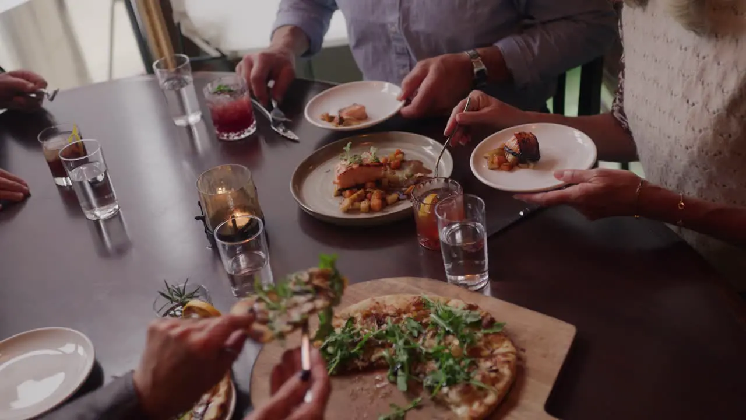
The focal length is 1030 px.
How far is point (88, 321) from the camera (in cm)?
147.1
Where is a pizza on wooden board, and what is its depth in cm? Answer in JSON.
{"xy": [426, 350], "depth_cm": 130.1}
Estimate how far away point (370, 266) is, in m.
1.492
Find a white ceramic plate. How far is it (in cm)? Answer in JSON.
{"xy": [327, 158], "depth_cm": 177.8}
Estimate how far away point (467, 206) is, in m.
1.504
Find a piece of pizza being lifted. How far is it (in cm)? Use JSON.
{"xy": [295, 301], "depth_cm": 115.5}
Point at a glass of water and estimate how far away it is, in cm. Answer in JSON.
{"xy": [463, 240], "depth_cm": 142.4}
